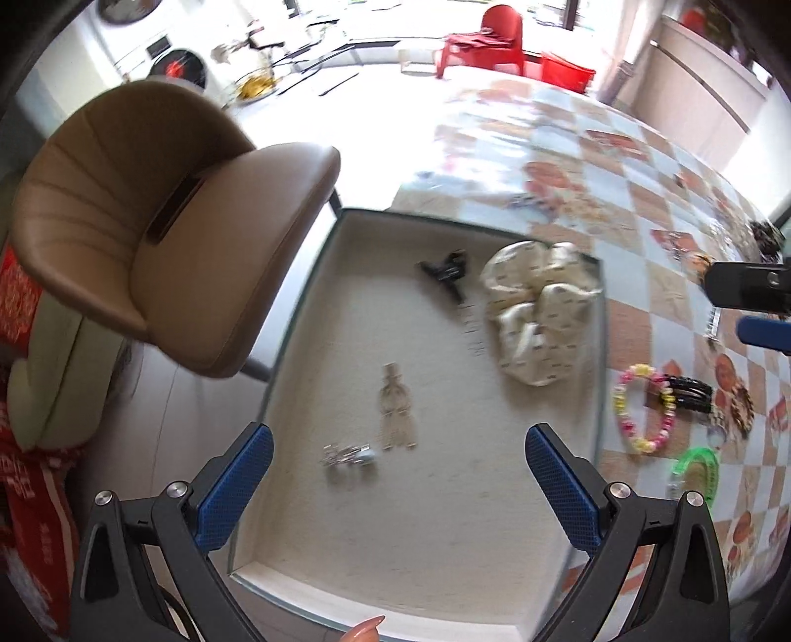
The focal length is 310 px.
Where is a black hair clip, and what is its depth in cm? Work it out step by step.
Pixel: (446, 272)
Opposite edges: (442, 259), (456, 302)
Span in pixels = √((456 − 442)² + (302 − 259)²) = 45 px
True span ≈ 3.3 cm
Depth = focal length × true span / span in pixels = 310 × 3.3 / 45 = 22.7 cm
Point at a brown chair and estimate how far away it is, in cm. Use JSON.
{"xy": [148, 237], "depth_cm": 47.1}
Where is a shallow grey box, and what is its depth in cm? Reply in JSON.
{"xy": [316, 277], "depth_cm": 21.0}
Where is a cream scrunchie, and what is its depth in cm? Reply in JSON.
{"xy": [540, 312], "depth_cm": 18.8}
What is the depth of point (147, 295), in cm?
42.6
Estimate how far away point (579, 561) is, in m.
0.155
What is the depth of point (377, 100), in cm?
124.3
